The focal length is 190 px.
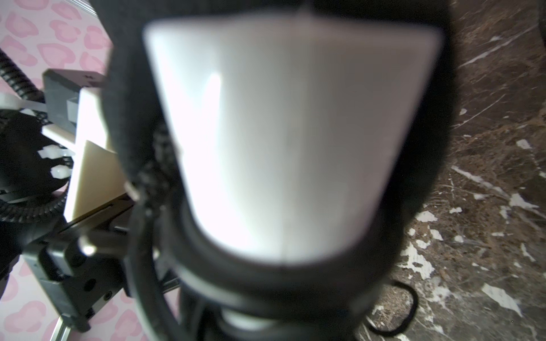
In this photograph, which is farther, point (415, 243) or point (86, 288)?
point (415, 243)

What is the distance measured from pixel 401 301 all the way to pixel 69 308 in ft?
1.084

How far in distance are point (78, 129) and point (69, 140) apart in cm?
1.1

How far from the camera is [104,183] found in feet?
0.423

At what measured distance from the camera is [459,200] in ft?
0.749

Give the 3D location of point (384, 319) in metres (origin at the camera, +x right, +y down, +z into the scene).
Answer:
(0.154, 0.187, 0.257)

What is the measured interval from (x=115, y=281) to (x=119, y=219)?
0.160 feet

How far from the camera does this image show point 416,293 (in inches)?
9.36

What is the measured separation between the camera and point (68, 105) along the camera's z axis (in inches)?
4.08

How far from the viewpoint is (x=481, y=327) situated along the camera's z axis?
0.622ft

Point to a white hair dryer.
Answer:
(289,132)

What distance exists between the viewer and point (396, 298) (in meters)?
0.253

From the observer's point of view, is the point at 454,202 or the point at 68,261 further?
the point at 454,202

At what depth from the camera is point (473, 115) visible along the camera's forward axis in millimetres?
237

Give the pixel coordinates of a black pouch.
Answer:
(127, 103)

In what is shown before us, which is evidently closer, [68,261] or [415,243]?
[68,261]

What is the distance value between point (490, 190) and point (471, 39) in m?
0.197

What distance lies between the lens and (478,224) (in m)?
0.210

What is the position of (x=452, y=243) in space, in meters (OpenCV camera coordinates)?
(0.213, 0.079, 0.223)
